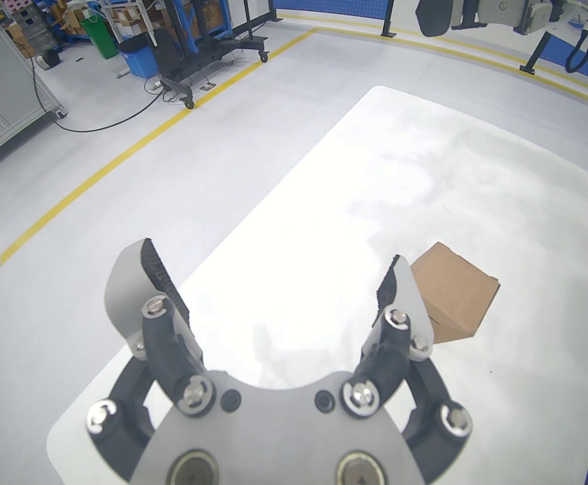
How much distance separates the camera from the tabletop @ (x=436, y=183)? In cm, please. Answer in JSON.
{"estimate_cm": 42.0}
Find the distance between the carton @ (x=452, y=293) and the camera. In cm, please. Answer in JSON.
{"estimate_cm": 24.0}
How far into the scene is the surface at (x=301, y=67), counting from the camera? In cm, please. Answer in JSON.
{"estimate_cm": 200.6}
